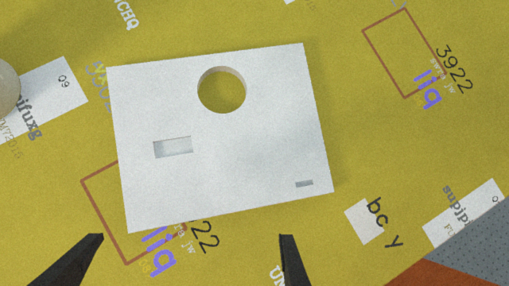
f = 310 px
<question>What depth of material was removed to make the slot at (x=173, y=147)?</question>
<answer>about 5 mm</answer>
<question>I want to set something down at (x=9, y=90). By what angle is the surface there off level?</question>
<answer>about 90°</answer>
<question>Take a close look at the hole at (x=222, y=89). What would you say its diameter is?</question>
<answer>about 39 mm</answer>
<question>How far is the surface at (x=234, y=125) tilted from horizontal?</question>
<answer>about 0°</answer>
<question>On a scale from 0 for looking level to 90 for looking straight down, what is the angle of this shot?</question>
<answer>about 80°</answer>
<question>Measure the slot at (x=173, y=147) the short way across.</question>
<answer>about 13 mm</answer>
